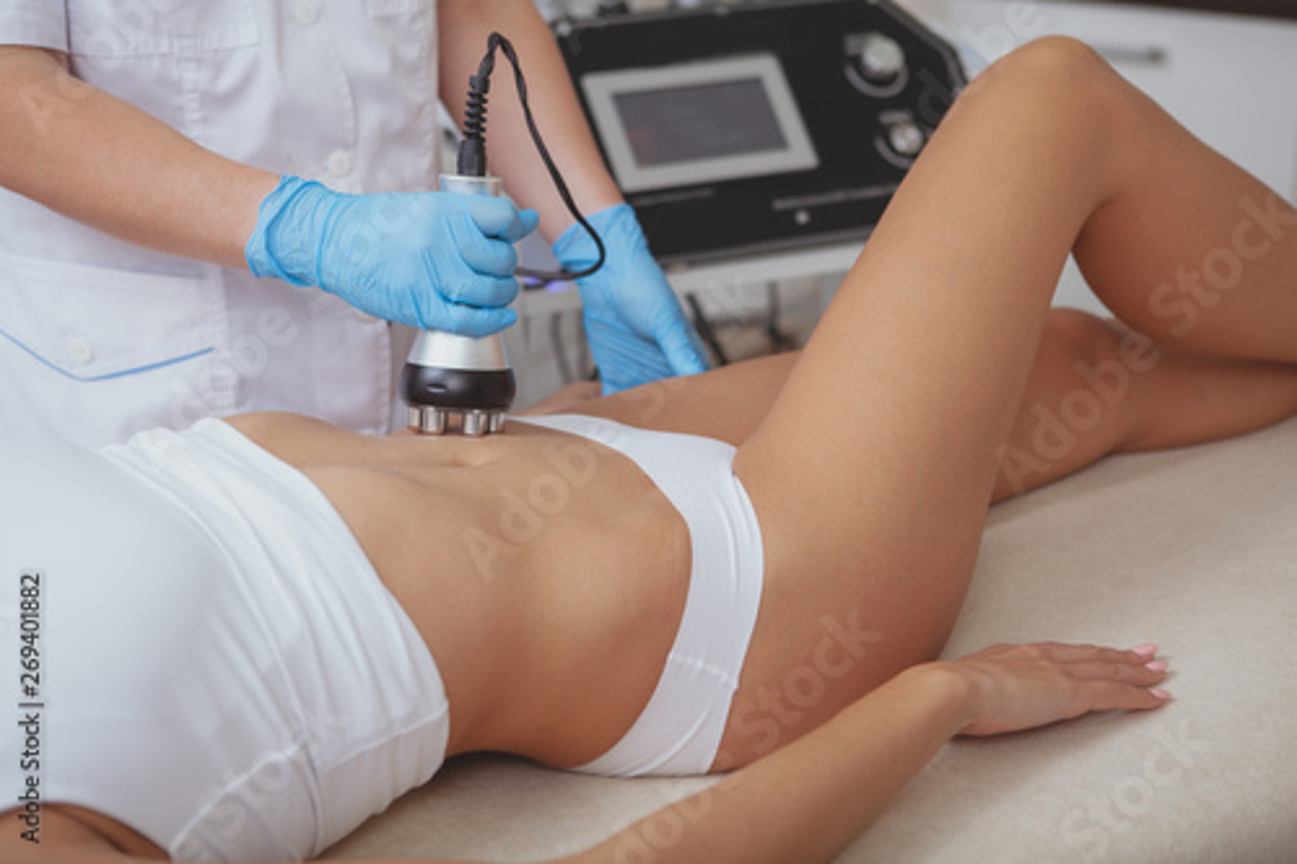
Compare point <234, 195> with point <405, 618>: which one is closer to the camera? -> point <405, 618>
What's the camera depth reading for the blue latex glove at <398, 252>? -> 4.5 ft
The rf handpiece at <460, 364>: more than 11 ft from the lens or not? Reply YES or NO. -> NO
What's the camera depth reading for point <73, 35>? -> 4.9 ft
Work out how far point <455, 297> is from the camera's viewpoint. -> 4.5 ft
